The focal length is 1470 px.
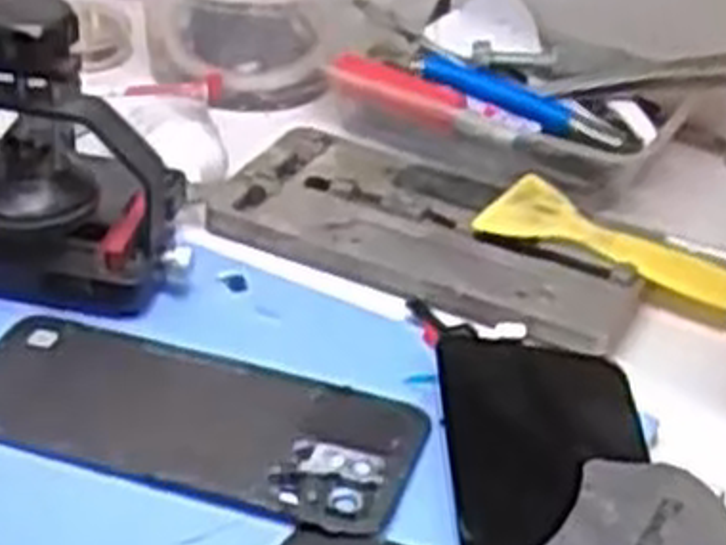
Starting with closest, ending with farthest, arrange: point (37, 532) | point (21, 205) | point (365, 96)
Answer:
1. point (37, 532)
2. point (21, 205)
3. point (365, 96)

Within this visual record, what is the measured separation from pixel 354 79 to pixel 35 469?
28.0 cm

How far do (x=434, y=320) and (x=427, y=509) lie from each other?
12.1cm

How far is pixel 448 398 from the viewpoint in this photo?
52.0 cm

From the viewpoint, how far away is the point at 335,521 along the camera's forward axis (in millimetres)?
464

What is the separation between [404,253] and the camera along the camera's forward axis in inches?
23.57

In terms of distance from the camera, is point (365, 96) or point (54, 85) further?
point (365, 96)

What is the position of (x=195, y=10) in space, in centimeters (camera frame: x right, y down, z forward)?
(-8.4, -13.2, 73.4)

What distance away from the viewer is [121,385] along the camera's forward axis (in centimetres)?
51.4

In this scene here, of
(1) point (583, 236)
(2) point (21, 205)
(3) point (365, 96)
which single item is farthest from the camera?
(3) point (365, 96)

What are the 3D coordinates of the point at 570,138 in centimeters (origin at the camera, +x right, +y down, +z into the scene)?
(9.3, -6.0, 65.9)

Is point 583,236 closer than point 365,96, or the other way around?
point 583,236

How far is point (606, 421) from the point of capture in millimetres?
515

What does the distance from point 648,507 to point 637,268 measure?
13.9cm

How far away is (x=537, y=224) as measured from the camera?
616mm

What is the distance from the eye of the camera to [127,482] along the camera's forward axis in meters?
0.470

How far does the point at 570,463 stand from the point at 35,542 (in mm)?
176

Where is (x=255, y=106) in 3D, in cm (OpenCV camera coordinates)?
(-5.3, -8.2, 72.3)

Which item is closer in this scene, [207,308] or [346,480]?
[346,480]

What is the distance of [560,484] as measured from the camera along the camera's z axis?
0.481m

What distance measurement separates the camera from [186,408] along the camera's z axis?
0.506m

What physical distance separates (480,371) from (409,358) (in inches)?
1.05
